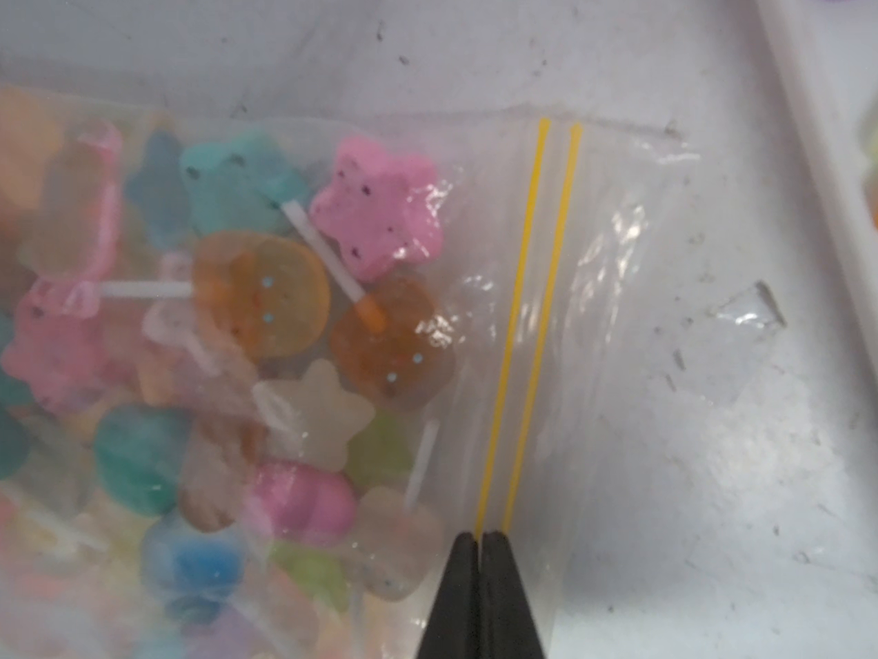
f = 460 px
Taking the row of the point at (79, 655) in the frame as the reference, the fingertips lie above it.
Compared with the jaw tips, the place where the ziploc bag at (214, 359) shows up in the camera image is higher.
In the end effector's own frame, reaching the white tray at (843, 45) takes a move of 54 millimetres right, 88 millimetres up and 16 millimetres forward.
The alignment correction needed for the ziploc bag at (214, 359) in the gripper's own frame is 50 millimetres left and 40 millimetres up.
